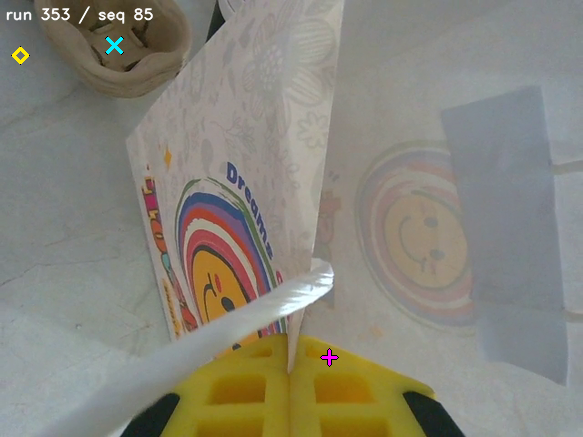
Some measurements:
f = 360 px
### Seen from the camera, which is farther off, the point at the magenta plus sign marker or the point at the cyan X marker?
point at the cyan X marker

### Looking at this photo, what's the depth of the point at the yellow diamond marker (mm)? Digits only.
316

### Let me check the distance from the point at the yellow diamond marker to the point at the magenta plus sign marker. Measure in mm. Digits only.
386

